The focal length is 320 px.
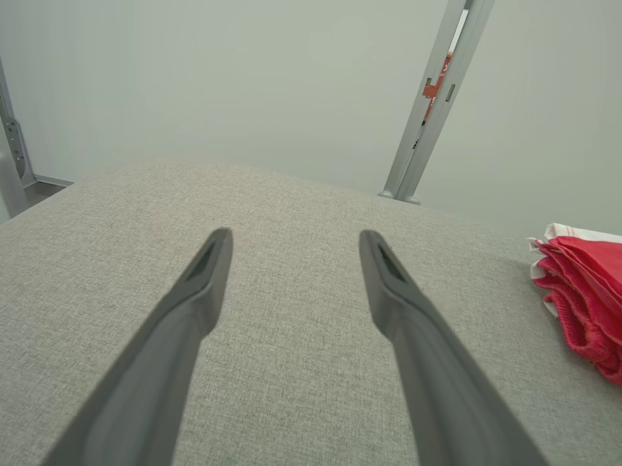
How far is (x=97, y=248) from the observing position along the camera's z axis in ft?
0.867

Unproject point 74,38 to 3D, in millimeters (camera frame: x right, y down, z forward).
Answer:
(-521, -432, 638)

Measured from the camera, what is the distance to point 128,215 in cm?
30.9

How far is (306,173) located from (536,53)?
0.505 metres

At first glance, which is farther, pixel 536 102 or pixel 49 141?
pixel 49 141

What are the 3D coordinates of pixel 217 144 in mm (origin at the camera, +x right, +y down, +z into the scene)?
(-225, -215, 753)

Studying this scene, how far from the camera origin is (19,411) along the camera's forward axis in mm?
158

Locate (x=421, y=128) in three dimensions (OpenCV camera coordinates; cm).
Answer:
(23.9, -22.8, 70.5)

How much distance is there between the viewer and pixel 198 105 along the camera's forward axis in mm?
704

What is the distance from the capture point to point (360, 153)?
2.434 feet

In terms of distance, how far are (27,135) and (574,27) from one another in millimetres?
1252

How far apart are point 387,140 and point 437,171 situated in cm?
14.0

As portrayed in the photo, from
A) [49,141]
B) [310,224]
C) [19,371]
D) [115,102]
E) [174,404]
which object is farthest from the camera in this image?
[49,141]

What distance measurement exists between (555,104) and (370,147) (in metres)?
0.367

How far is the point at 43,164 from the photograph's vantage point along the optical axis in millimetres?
816

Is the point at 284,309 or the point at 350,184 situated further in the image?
the point at 350,184

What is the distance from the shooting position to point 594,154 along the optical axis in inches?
27.36

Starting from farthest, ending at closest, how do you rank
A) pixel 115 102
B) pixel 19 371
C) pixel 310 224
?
pixel 115 102 → pixel 310 224 → pixel 19 371

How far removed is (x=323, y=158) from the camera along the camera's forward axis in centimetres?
75.5

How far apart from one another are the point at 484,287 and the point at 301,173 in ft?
1.772

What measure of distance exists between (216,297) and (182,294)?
0.011 m

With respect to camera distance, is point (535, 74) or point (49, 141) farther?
point (49, 141)

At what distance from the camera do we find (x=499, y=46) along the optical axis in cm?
60.5
